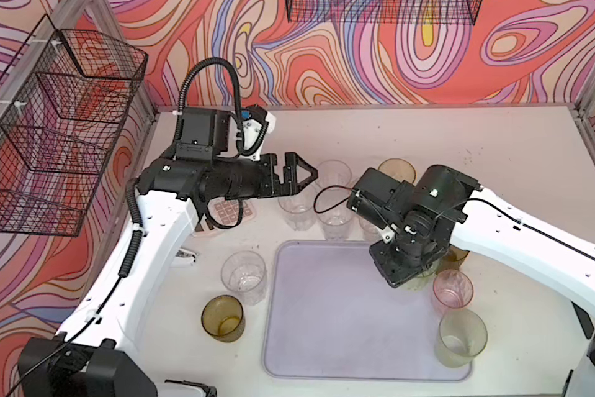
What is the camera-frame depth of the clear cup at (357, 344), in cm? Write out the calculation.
Opposite edges: (340, 326), (374, 361)
Physical size ~ 8.6 cm
Size in pixels = sqrt((374 - 340)**2 + (361 - 326)**2) = 49 px
Focal length ~ 450 px
Depth = focal length * physical size / size in pixels = 450 * 8.6 / 49 = 79.0 cm
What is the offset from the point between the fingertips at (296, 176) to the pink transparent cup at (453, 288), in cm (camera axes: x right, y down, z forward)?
29.6, 22.4, 10.6
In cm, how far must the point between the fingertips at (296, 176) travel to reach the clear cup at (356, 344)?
33.4
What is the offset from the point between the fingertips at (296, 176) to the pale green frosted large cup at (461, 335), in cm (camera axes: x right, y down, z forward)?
29.8, 29.4, 5.2
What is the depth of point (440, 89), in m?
1.235
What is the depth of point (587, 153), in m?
1.147
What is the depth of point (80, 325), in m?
0.420
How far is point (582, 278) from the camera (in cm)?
45.1
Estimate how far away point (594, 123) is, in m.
1.239
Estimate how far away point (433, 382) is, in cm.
80.3
